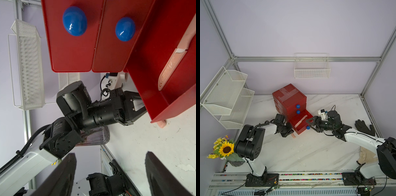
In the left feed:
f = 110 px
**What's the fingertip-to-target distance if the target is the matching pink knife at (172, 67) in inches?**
7.8 inches

